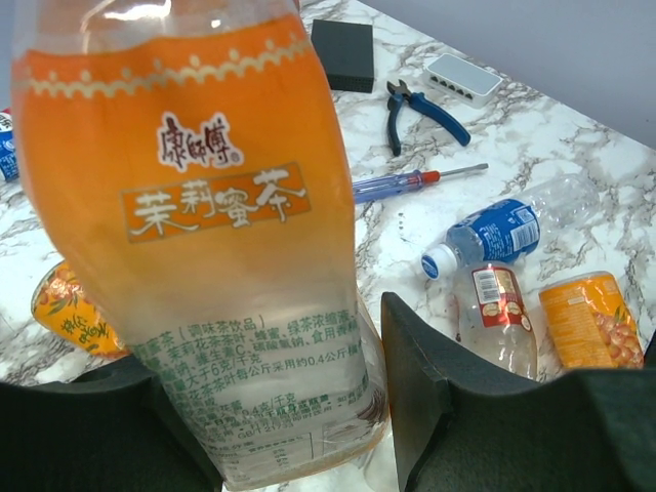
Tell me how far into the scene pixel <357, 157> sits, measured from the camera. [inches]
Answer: 20.2 in
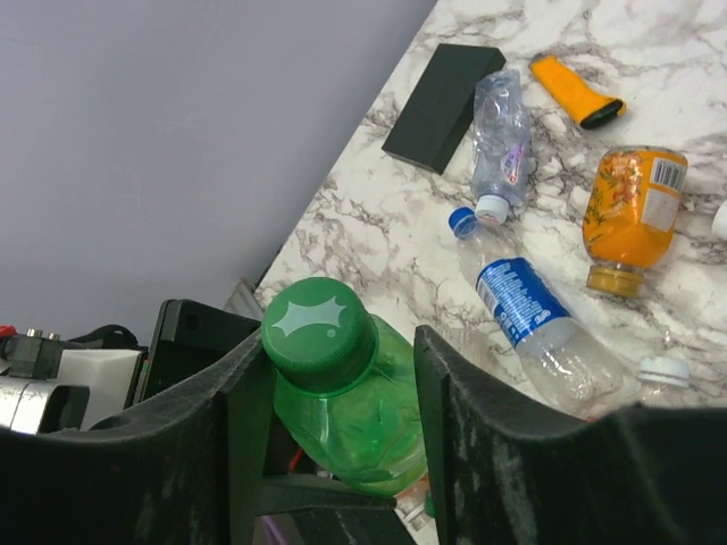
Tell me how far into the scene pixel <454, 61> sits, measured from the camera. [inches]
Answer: 21.8 in
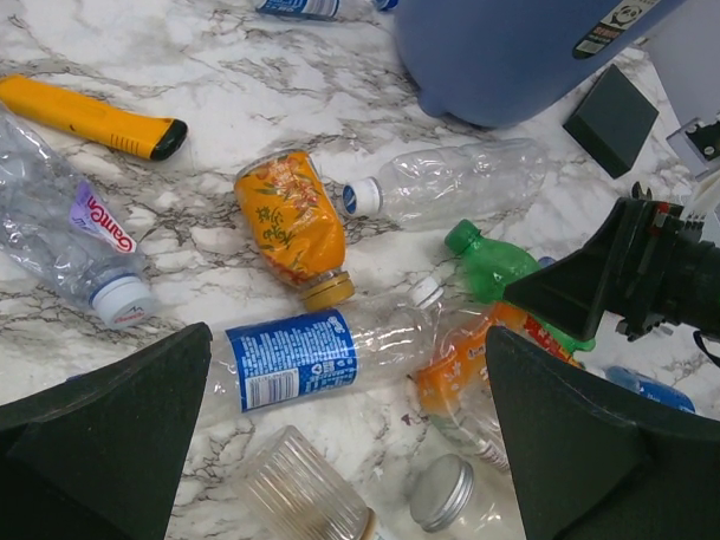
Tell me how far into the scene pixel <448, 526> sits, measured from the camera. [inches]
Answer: 11.8 in
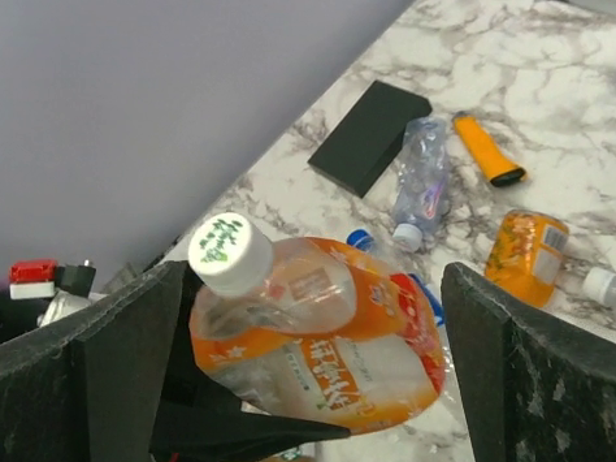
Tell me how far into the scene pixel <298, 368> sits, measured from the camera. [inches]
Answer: 10.9 in
